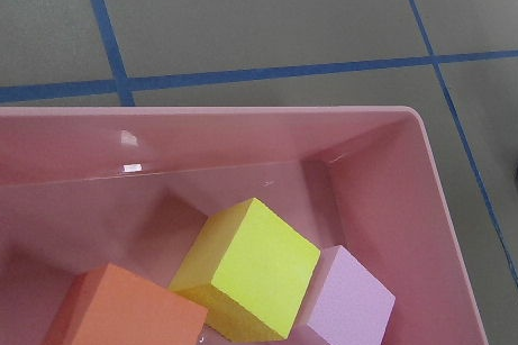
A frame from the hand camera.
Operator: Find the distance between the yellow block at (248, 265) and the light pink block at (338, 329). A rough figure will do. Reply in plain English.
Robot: Looks like 8cm.
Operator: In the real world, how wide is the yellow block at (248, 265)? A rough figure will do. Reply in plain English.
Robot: roughly 8cm
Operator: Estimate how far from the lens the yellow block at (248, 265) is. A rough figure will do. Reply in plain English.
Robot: Estimated at 31cm.
